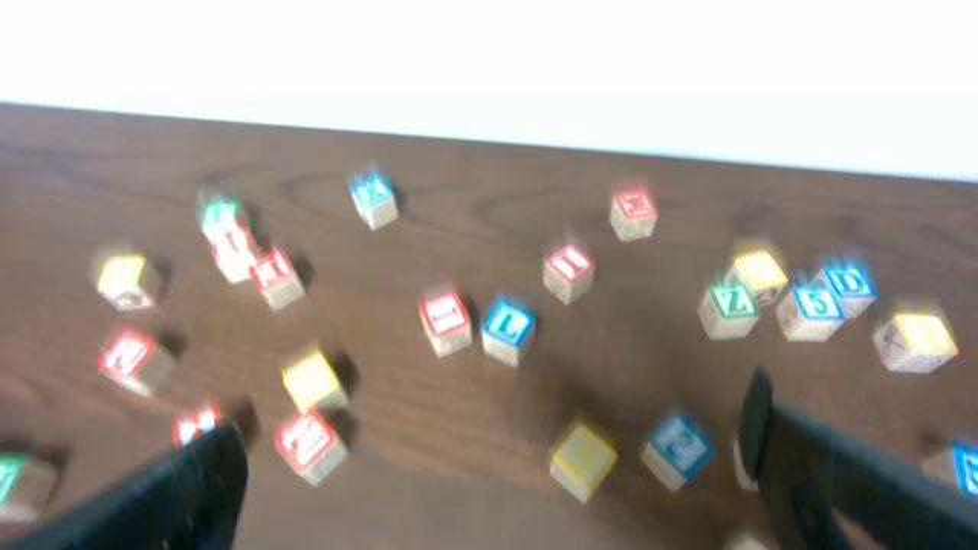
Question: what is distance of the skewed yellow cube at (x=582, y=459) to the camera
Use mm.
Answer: approximately 304 millimetres

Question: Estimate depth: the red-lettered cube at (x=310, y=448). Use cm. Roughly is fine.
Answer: approximately 32 centimetres

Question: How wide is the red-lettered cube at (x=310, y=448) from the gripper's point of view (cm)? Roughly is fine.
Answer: approximately 4 centimetres

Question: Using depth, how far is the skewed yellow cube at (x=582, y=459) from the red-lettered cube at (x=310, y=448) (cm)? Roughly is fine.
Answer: approximately 17 centimetres

